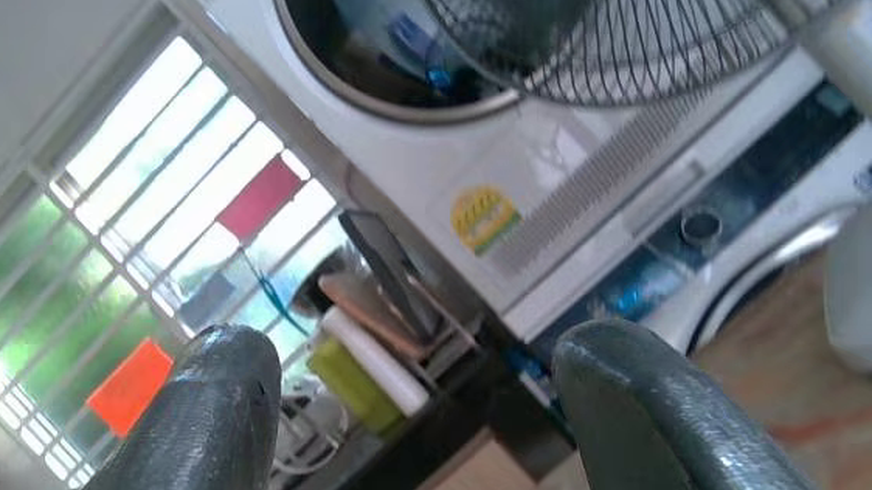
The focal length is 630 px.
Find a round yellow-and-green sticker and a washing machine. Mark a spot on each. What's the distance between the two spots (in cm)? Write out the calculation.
Round yellow-and-green sticker: at (484, 220), depth ≈ 87.3 cm
Washing machine: at (531, 165), depth ≈ 85.1 cm
Offset across the image ≈ 9.5 cm
Depth offset = 87.3 − 85.1 = 2.2 cm
Straight-line distance = √(offset across the image² + depth offset²) = √(9.5² + 2.2²) = 9.8 cm
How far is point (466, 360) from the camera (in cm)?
106.0
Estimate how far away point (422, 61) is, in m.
0.94
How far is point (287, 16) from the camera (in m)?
0.82
